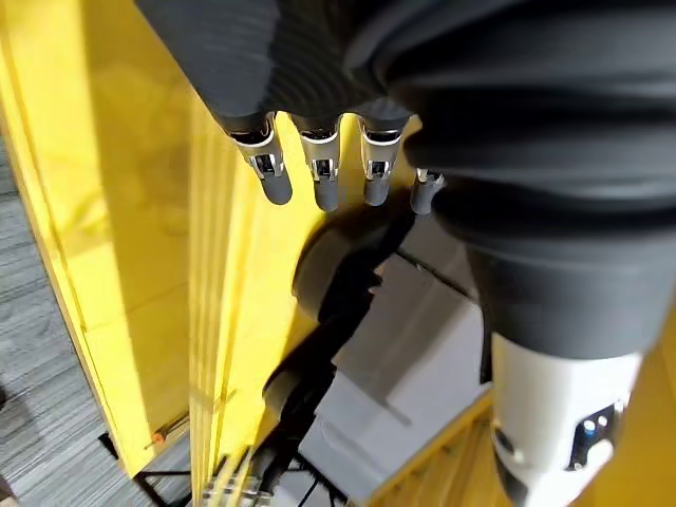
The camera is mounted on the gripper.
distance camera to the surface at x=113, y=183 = 56.0 cm
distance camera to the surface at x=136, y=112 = 53.8 cm
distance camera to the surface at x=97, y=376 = 72.8 cm
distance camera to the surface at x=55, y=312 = 78.9 cm
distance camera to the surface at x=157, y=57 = 52.6 cm
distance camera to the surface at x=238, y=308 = 31.6 cm
